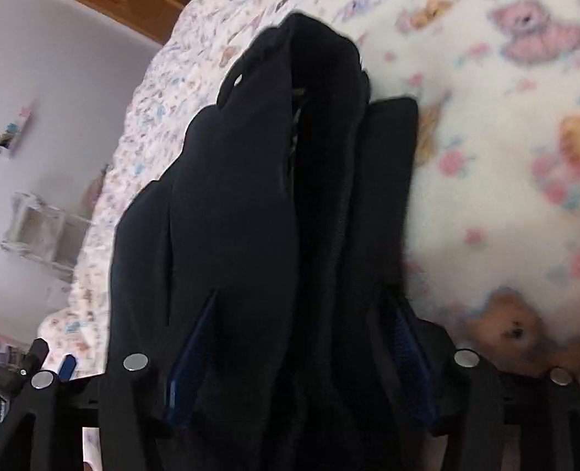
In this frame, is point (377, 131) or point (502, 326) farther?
point (377, 131)

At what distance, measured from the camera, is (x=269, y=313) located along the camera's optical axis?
0.109 m

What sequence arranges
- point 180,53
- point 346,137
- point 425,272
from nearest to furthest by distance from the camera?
point 425,272
point 346,137
point 180,53

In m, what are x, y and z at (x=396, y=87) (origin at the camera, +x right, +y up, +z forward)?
(0.047, 0.065, 0.134)

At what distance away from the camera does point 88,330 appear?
0.581 metres

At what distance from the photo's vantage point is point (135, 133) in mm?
805

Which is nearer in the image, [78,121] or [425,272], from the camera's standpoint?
[425,272]

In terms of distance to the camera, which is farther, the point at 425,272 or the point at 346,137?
the point at 346,137

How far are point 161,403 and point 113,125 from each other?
3.020 metres

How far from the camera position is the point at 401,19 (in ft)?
0.474

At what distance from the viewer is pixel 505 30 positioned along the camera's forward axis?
9.4 centimetres

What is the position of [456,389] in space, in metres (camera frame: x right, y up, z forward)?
(0.038, -0.036, 0.066)

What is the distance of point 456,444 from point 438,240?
0.064m

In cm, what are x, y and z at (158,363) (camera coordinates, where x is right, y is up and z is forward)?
(-3.3, -3.2, 7.7)

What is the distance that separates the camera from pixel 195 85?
0.495 m

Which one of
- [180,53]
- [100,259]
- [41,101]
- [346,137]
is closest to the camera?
[346,137]

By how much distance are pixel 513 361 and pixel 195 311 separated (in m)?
0.091

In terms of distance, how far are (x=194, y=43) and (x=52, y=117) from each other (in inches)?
89.21

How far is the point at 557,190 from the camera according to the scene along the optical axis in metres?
0.072

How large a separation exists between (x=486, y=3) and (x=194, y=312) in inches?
6.58

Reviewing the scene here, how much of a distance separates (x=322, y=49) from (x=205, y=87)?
365 millimetres

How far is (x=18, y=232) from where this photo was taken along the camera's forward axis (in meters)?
1.658

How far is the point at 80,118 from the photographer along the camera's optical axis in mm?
2314
